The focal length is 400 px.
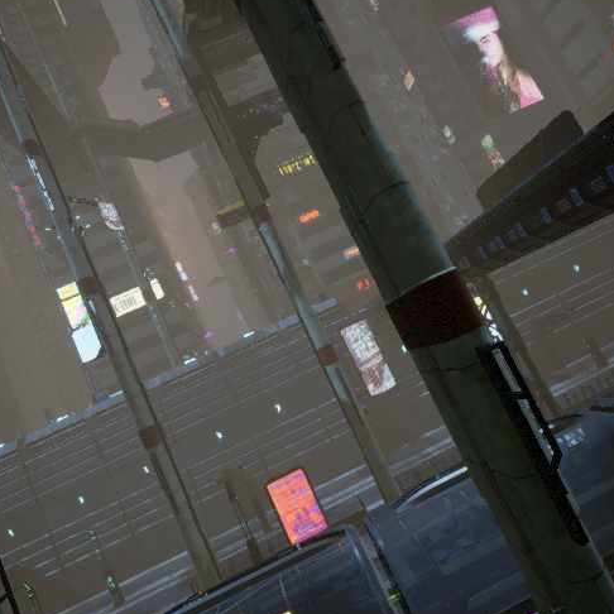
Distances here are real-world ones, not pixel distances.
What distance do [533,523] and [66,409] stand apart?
257 ft

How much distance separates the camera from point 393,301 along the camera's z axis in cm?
860

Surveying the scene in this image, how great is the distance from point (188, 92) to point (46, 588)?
46.9 metres

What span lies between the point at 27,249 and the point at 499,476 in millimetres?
86785

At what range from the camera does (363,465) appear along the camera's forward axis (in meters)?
33.7

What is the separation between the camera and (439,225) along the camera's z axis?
52.2 meters

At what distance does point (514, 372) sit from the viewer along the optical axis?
248 inches

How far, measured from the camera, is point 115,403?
33.1 metres

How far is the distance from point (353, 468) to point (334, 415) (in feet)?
15.7

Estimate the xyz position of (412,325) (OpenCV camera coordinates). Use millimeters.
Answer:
(2096, 397, 8353)

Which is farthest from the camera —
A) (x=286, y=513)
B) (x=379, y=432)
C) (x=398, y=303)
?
(x=379, y=432)

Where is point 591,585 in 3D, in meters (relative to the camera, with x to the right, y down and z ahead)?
(4.55, 4.50, 6.63)

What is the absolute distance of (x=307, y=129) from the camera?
9.38 m

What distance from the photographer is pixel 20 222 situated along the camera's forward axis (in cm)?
7558

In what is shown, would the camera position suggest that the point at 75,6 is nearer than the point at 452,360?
No

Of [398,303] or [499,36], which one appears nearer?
[398,303]

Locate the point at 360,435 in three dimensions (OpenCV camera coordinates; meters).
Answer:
(2.85, 7.06, 22.03)

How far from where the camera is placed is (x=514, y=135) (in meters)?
53.8

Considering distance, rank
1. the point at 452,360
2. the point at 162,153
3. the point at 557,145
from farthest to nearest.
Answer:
the point at 162,153
the point at 557,145
the point at 452,360

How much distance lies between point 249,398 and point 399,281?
28024mm

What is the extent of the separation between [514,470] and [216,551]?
28.2m

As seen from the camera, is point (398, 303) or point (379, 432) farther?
point (379, 432)

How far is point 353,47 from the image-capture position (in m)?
55.6
